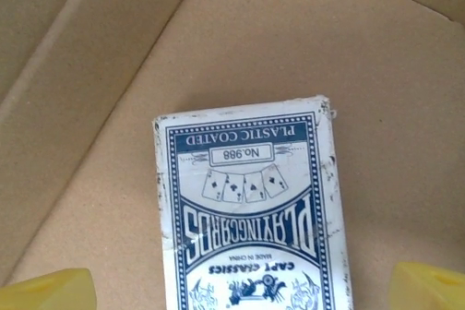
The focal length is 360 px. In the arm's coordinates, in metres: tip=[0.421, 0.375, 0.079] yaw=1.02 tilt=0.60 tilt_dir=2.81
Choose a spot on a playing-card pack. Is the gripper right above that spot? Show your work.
Playing-card pack: at (257, 283)
Spot straight below the gripper: (254, 262)
Offset right in the picture ≈ 0.001 m
Offset up in the picture ≈ -0.008 m
Picture right, in the arm's axes = (cos(yaw), sin(yaw)) = (cos(1.02), sin(1.02)) = (0.523, 0.852)
Picture up, in the arm's axes = (-sin(yaw), cos(yaw)) = (-0.852, 0.523)
Move = offset right × picture right + offset up × picture up = 0.001 × (0.523, 0.852) + (-0.008) × (-0.852, 0.523) = (0.007, -0.003) m
Target = tip + move = (0.421, 0.375) + (0.007, -0.003) = (0.428, 0.372) m
Length of the move = √(0.007² + (-0.003)²) = 0.008 m
Lined up (within 0.02 m)? 0.008 < 0.02, so yes
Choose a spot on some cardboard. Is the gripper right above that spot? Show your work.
Cardboard: at (276, 23)
Spot straight below the gripper: (254, 262)
Offset right in the picture ≈ 0.010 m
Offset up in the picture ≈ 0.096 m
Picture right, in the arm's axes = (cos(yaw), sin(yaw)) = (cos(1.02), sin(1.02)) = (0.523, 0.852)
Picture up, in the arm's axes = (-sin(yaw), cos(yaw)) = (-0.852, 0.523)
Move = offset right × picture right + offset up × picture up = 0.010 × (0.523, 0.852) + 0.096 × (-0.852, 0.523) = (-0.077, 0.059) m
Target = tip + move = (0.421, 0.375) + (-0.077, 0.059) = (0.344, 0.434) m
Length of the move = √((-0.077)² + 0.059²) = 0.097 m
Lined up (within 0.02 m)? 0.097 ≥ 0.02, so no
